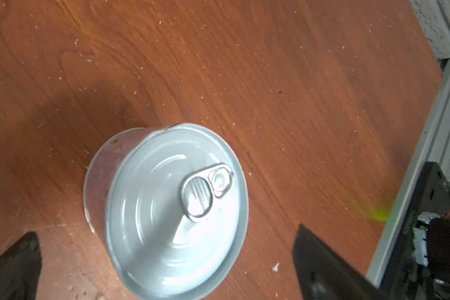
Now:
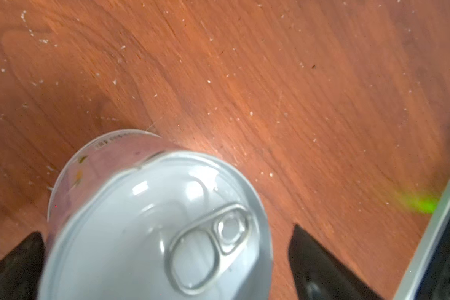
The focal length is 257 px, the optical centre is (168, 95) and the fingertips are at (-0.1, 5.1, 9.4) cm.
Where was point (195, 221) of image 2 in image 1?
[198, 171]
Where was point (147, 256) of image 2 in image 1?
[167, 192]
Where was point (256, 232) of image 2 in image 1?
[237, 186]
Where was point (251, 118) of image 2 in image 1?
[233, 128]
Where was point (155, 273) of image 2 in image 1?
[172, 204]
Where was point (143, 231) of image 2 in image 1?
[165, 174]
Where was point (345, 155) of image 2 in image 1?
[309, 164]
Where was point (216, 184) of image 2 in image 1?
[210, 149]
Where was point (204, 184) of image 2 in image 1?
[203, 148]
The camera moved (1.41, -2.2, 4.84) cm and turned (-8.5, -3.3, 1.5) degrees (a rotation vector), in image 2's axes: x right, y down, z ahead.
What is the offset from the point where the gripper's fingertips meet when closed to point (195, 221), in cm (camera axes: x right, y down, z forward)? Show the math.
In image 1: (198, 171)
Lens distortion: small
Without the rotation = (198, 171) rotated by (8.5, 3.3, -1.5) degrees = (213, 130)
Parallax in y = 130 - 221 = -91 px
Pixels from centre = 130 - 95 = 35 px
Depth = (focal length · move down - pixels from centre · move ahead) / parallax = (257 · (-2.2) - 35 · 4.84) / (-91) = (-565.4 - 169.4) / (-91) = -734.8 / (-91) = 8.1 cm
Right of the camera ≈ 0.9 cm
Down from the camera ≈ 3.7 cm
From the fingertips = (right, down, depth) - fingertips = (0.9, 3.7, 8.1) - (-0.1, 5.1, 9.4) = (1.0, -1.4, -1.3) cm
Between the fingers? no
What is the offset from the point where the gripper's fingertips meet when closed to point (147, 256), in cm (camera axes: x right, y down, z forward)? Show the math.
In image 1: (167, 192)
Lens distortion: small
Without the rotation = (167, 192) rotated by (8.5, 3.3, -1.5) degrees = (184, 150)
Parallax in y = 150 - 256 = -106 px
Pixels from centre = 150 - 95 = 55 px
Depth = (focal length · move down - pixels from centre · move ahead) / parallax = (257 · (-2.2) - 55 · 4.84) / (-106) = (-565.4 - 266.2) / (-106) = -831.6 / (-106) = 7.8 cm
Right of the camera ≈ -0.6 cm
Down from the camera ≈ 4.6 cm
From the fingertips = (right, down, depth) - fingertips = (-0.6, 4.6, 7.8) - (-0.1, 5.1, 9.4) = (-0.5, -0.5, -1.6) cm
Between the fingers? maybe
